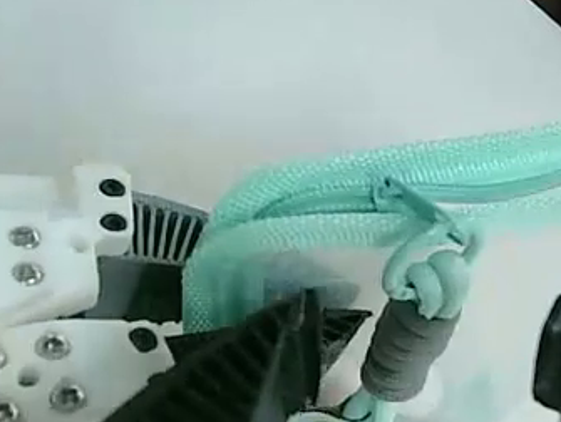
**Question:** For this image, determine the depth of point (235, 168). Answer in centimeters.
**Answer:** 41.4

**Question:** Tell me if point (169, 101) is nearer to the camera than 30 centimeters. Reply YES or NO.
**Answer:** NO

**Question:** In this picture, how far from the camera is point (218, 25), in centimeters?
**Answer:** 47.1

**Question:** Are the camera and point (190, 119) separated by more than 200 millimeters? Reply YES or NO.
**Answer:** YES

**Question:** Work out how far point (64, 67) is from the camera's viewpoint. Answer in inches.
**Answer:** 17.1

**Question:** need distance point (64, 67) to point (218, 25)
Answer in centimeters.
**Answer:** 9.5

